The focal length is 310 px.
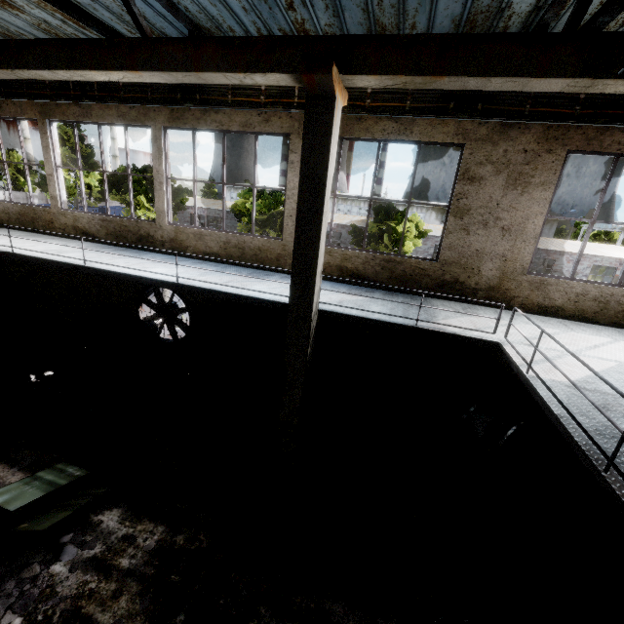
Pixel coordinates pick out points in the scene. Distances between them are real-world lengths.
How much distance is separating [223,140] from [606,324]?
10395 millimetres

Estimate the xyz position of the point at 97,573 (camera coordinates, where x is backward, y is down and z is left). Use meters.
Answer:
(-5.07, 4.25, 3.49)

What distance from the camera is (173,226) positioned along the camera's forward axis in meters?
9.38

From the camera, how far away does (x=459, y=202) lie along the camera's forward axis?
724 cm

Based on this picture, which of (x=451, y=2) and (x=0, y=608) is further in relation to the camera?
(x=451, y=2)

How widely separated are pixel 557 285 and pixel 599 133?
312cm

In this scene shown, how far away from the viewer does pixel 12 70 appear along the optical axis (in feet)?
19.4

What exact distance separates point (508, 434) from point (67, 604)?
8.06 meters

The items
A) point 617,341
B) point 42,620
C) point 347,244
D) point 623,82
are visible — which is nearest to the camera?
point 623,82

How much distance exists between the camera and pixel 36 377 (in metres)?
9.76

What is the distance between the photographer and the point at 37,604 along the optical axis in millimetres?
4633

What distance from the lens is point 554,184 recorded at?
263 inches

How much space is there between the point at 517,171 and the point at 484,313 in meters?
3.16

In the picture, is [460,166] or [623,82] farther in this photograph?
[460,166]

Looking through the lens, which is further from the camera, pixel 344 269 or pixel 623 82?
pixel 344 269

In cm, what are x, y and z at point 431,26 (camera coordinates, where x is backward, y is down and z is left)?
(-610, -558, -234)

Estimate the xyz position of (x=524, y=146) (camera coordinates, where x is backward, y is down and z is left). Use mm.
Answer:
(-6629, -3511, -4506)

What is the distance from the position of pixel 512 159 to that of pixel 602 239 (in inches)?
3916

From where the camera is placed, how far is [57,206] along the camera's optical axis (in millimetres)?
10297

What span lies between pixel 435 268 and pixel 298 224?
4.17 meters

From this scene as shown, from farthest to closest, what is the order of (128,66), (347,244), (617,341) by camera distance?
(347,244) > (617,341) > (128,66)

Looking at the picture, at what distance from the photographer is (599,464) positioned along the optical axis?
281 centimetres

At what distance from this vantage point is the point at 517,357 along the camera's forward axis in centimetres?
494
